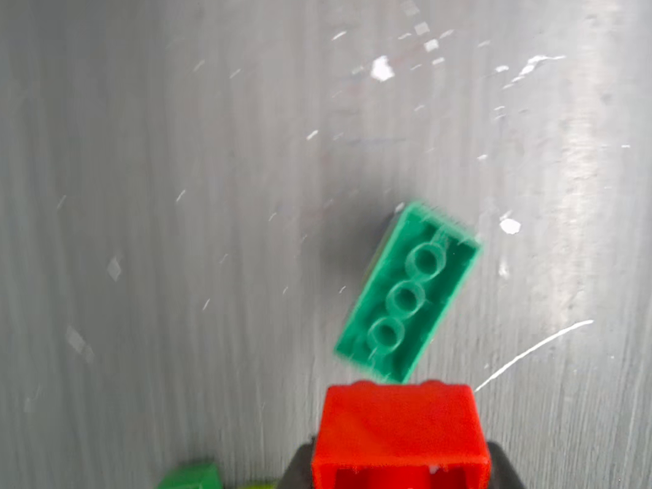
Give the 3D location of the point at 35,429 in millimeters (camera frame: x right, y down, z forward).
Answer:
(-184, 112, 302)

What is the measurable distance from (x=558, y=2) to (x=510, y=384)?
0.20m

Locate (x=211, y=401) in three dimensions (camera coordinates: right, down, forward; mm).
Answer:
(-69, 92, 274)

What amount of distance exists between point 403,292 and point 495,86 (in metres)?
0.12

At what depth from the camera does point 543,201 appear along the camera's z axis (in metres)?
0.21

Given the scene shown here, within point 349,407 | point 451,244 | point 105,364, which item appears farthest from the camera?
point 105,364

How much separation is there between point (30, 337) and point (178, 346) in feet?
0.30

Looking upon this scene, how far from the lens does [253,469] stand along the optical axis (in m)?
0.28

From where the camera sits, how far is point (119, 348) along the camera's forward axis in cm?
27.8

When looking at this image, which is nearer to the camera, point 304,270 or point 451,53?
point 451,53

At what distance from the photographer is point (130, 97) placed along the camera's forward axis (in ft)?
0.80

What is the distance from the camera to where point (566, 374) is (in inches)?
8.92

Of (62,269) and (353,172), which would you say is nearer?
(353,172)

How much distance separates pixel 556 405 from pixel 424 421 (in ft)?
0.67

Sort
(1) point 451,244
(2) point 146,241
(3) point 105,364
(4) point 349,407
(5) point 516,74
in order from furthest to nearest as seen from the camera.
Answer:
(3) point 105,364 → (2) point 146,241 → (5) point 516,74 → (1) point 451,244 → (4) point 349,407

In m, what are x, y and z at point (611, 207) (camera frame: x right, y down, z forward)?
(0.157, -0.019, 0.204)

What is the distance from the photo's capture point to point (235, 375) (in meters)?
0.27

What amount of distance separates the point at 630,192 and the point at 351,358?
0.17m

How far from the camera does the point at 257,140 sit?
0.770 feet

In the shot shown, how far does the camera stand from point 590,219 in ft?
0.68

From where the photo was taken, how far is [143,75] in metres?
0.24

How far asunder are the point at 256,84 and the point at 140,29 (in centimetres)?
6.6

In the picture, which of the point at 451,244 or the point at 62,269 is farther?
the point at 62,269
